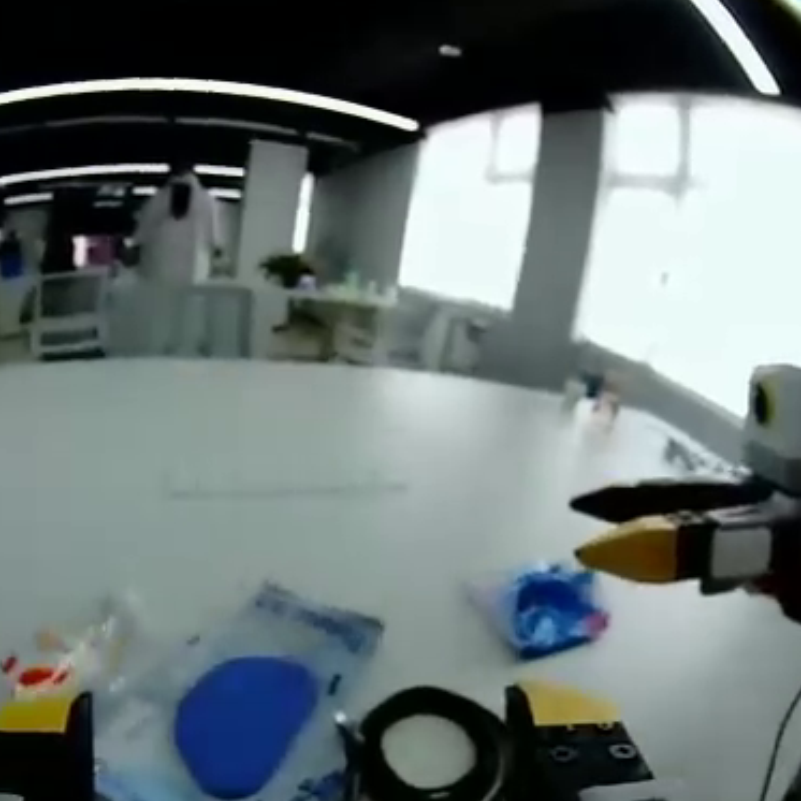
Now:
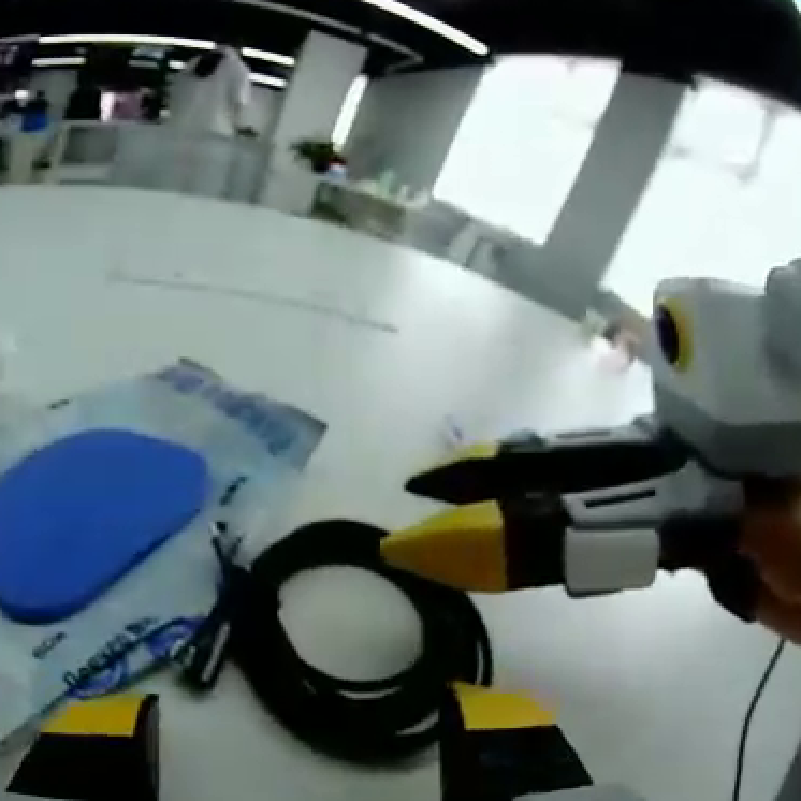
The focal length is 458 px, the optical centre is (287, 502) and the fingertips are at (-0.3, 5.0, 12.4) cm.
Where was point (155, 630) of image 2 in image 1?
[317, 786]
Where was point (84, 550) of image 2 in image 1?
[254, 746]
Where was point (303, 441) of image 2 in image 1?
[370, 638]
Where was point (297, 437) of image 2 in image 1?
[365, 636]
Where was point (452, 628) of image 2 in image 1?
[494, 741]
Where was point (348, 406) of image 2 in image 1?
[390, 587]
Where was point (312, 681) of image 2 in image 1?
[414, 793]
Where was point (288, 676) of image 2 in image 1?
[400, 793]
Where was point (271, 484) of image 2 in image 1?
[358, 674]
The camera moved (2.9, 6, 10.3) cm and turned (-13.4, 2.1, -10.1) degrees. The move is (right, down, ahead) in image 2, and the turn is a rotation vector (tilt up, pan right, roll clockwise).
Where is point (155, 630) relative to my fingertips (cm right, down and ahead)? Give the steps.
Match in image 1: (317, 786)
Lens distortion: significant, but it mostly cancels in the depth
Corrected for the turn = (317, 786) rotated by (13.4, -2.1, 10.1) degrees = (262, 654)
Disparity in x = 262 − 155 = 107 px
Pixels from centre = 262 − 287 = -25 px
Depth = (focal length × move right − pixels from centre × move ahead) / disparity = (458 × 2.9 − (-25) × 10.3) / 107 = (1328.2 − (-257.5)) / 107 = 1585.7 / 107 = 14.8 cm
Right of the camera ≈ -4.5 cm
Down from the camera ≈ 4.4 cm
From the fingertips = (right, down, depth) − fingertips = (-4.5, 4.4, 14.8) − (-0.3, 5.0, 12.4) = (-4.2, -0.6, 2.4) cm
Between the fingers? no
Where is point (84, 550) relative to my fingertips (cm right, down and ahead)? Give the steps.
Match in image 1: (254, 746)
Lens distortion: significant, but it mostly cancels in the depth
Corrected for the turn = (254, 746) rotated by (13.4, -2.1, 10.1) degrees = (211, 613)
Disparity in x = 211 − 84 = 127 px
Pixels from centre = 211 − 287 = -76 px
Depth = (focal length × move right − pixels from centre × move ahead) / disparity = (458 × 2.9 − (-76) × 10.3) / 127 = (1328.2 − (-782.8)) / 127 = 2111 / 127 = 16.6 cm
Right of the camera ≈ -7.9 cm
Down from the camera ≈ 1.9 cm
From the fingertips = (right, down, depth) − fingertips = (-7.9, 1.9, 16.6) − (-0.3, 5.0, 12.4) = (-7.6, -3.1, 4.2) cm
Between the fingers? no
